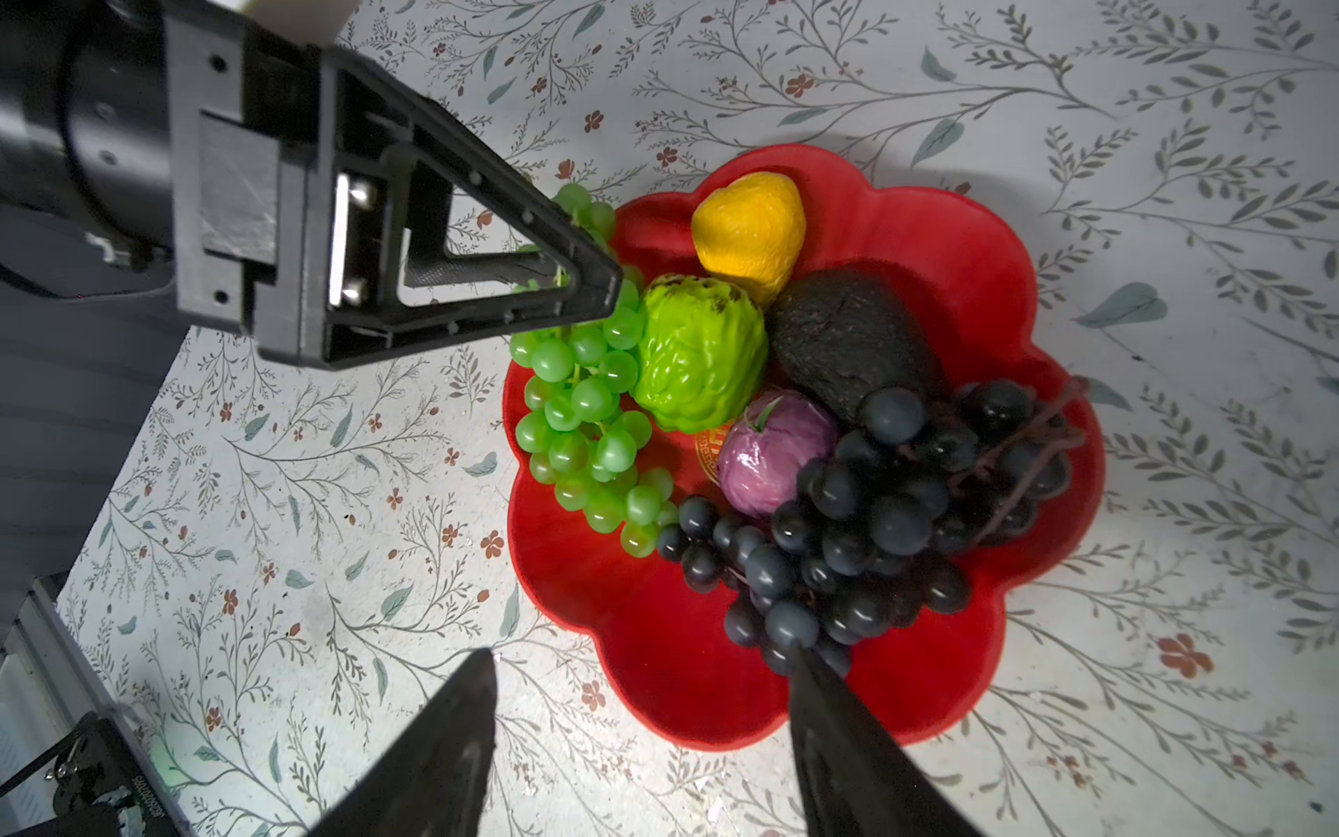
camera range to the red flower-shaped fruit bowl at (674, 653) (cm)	22
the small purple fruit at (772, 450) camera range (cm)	20
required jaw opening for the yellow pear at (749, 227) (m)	0.05
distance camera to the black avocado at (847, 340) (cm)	20
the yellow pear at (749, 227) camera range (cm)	21
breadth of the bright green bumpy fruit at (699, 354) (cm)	6
